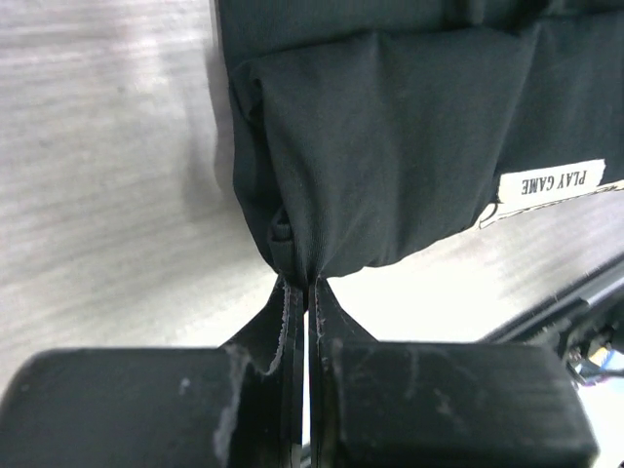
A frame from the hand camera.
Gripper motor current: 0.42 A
Distance of the small label at (546, 182) from the lens? Answer: 19.9 cm
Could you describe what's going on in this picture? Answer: A black gripper is pinching a fold of dark fabric over a pale surface dotted with small grey marks. The fabric has a white label with dark lettering that appears upside down. Near the lower right there is a dark, cable-like object and a small patch of bright colours.
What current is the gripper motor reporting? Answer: 0.42 A
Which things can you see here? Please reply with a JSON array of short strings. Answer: ["black gripper", "dark cloth", "white label", "light surface with grey marks", "black cable-like object", "small colourful item at the right edge"]
How far does the camera sit from the point at (332, 259)? Answer: 16.3 cm
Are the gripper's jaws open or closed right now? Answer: Closed, pinching some fabric
